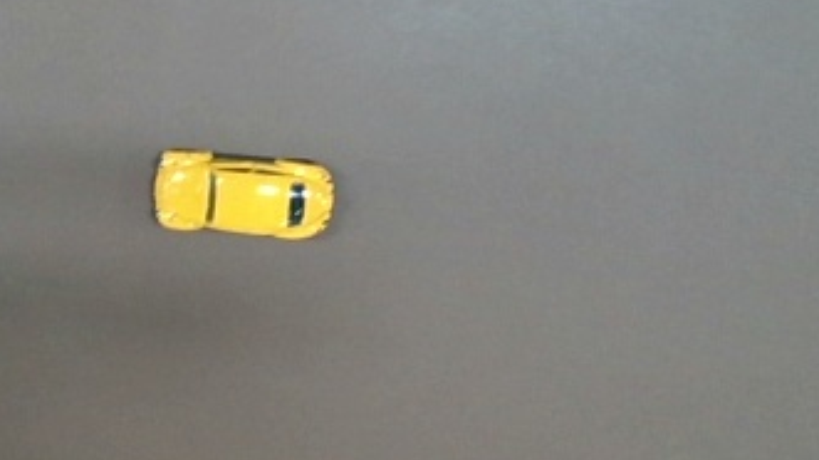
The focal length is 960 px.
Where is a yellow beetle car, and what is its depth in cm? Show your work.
Pixel: (206, 191)
Edges: (154, 188), (331, 201)
Apparent size = sqrt((331 - 154)^2 + (201 - 188)^2) = 177 px
Real size ≈ 10.3 cm
Distance = focal length * real size / apparent size = 960 * 10.3 / 177 = 55.9 cm
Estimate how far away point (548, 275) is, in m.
0.583
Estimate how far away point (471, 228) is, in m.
0.583
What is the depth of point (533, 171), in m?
0.576
